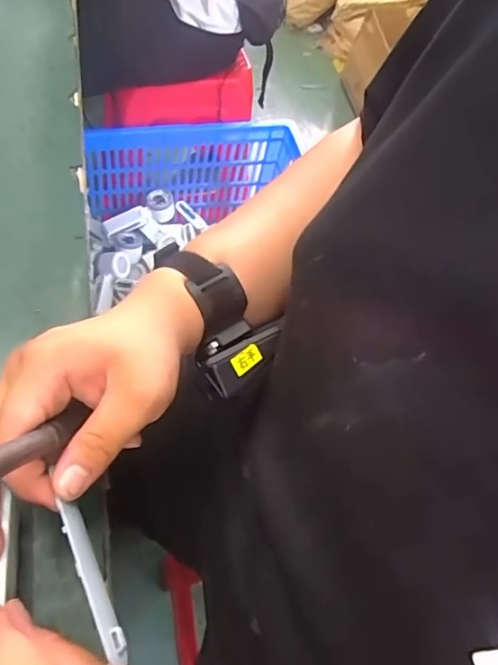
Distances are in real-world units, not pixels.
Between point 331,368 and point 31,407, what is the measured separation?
0.150 m

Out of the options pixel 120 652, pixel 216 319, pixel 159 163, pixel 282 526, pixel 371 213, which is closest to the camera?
pixel 120 652

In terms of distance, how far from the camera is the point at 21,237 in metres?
0.404

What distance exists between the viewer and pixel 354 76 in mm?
1784

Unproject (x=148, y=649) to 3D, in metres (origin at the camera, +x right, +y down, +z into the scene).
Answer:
(-0.169, 0.512, 0.874)

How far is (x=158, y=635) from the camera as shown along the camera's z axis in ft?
2.932

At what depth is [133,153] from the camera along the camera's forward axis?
1.033 m

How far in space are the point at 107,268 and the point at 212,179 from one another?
1.047 ft

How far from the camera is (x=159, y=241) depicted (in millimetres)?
1115

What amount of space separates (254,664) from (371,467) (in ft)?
0.583

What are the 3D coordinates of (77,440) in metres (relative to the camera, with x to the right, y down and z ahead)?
(-0.089, 0.055, 0.263)

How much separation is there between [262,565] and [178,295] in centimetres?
16.8

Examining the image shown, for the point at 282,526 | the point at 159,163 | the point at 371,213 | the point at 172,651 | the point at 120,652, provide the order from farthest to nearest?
the point at 159,163 > the point at 172,651 > the point at 282,526 > the point at 371,213 > the point at 120,652

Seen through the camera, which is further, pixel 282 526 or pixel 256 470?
pixel 256 470

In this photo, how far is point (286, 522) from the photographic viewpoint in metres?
0.300

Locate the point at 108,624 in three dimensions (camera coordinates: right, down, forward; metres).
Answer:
(-0.064, 0.129, 0.235)

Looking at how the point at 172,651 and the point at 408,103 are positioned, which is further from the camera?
the point at 172,651

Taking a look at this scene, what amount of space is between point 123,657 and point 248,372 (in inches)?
6.80

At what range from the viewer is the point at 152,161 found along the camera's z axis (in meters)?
1.072

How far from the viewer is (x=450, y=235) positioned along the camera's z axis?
0.222 m

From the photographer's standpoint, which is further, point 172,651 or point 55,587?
point 172,651

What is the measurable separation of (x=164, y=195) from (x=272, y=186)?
770 millimetres

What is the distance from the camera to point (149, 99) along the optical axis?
1.025m
